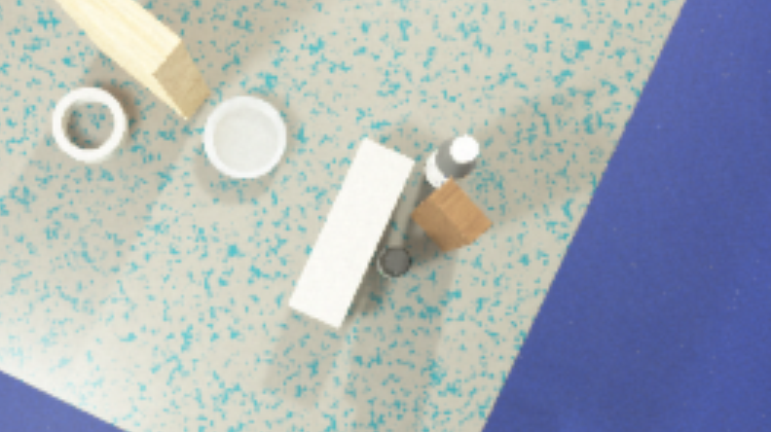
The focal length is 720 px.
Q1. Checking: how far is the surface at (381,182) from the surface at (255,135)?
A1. 20 cm

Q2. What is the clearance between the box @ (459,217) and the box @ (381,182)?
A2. 3 cm

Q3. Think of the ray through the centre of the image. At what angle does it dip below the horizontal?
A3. 82°

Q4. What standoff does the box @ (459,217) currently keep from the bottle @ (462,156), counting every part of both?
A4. 2 cm

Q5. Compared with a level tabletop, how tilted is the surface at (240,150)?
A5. 0°

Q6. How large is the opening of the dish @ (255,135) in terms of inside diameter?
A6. 11 cm

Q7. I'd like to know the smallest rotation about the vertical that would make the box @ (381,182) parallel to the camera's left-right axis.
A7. 66°

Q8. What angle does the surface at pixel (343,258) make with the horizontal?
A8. 0°

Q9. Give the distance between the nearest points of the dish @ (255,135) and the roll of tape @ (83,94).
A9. 11 cm

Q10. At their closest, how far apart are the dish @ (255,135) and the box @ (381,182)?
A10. 10 cm

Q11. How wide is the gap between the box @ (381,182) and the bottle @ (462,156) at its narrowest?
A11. 2 cm

